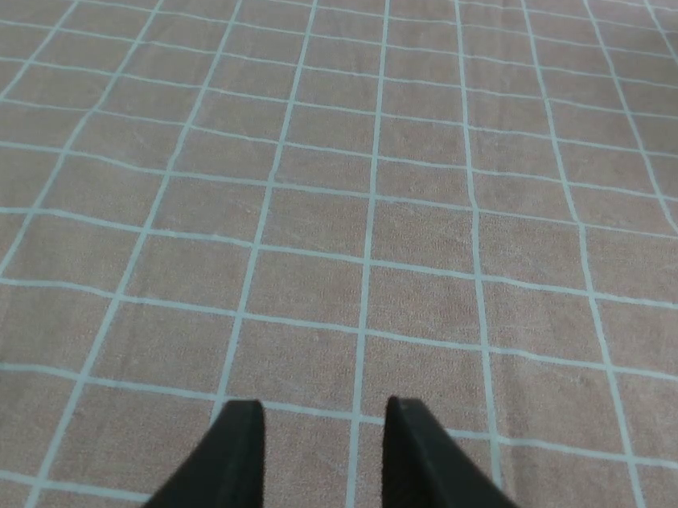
<question>Range to the spot at pixel column 456, row 298? Round it.</question>
<answer>Looking through the camera, the spot at pixel column 456, row 298 is about 0.30 m away.</answer>
<question>The spot at pixel column 572, row 79 or the spot at pixel column 501, row 216, farther from camera?</question>
<answer>For the spot at pixel column 572, row 79 versus the spot at pixel column 501, row 216, the deeper object is the spot at pixel column 572, row 79.</answer>
<question>nearer the camera? the spot at pixel column 658, row 305 or the spot at pixel column 445, row 161</question>
<answer>Comparing how far the spot at pixel column 658, row 305 and the spot at pixel column 445, row 161 are from the camera, the nearer is the spot at pixel column 658, row 305.</answer>
<question>which one closer to camera, the spot at pixel column 462, row 338 or the spot at pixel column 282, row 200?</question>
<answer>Comparing the spot at pixel column 462, row 338 with the spot at pixel column 282, row 200, the nearer to the camera is the spot at pixel column 462, row 338.</answer>
<question>How far are the spot at pixel column 462, row 338 and the spot at pixel column 501, row 216 from each other? Round it.</question>
<answer>The spot at pixel column 462, row 338 and the spot at pixel column 501, row 216 are 0.08 m apart.</answer>
